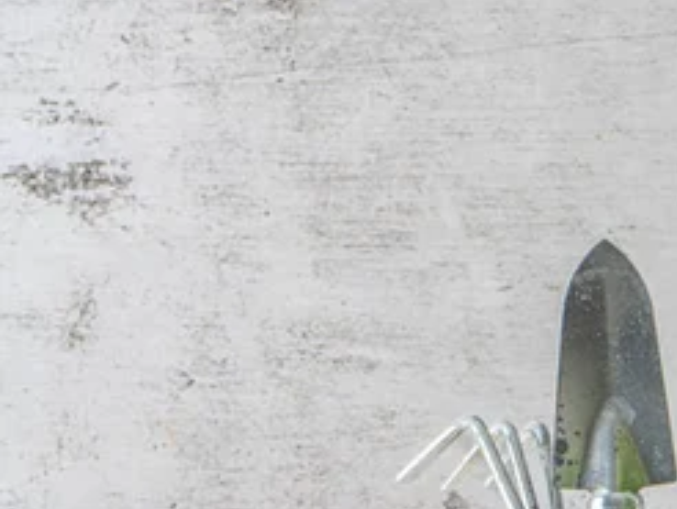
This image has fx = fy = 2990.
**Question:** Find the distance between the gardening tool at column 615, row 449 and the camera. (in centimetres)
**Answer:** 107.9

**Question:** depth of the rake metal tines
(in centimetres)
**Answer:** 106.6

**Question:** What distance separates the spot at column 587, row 397 from the camera, in centimetres?
**Answer:** 108.2

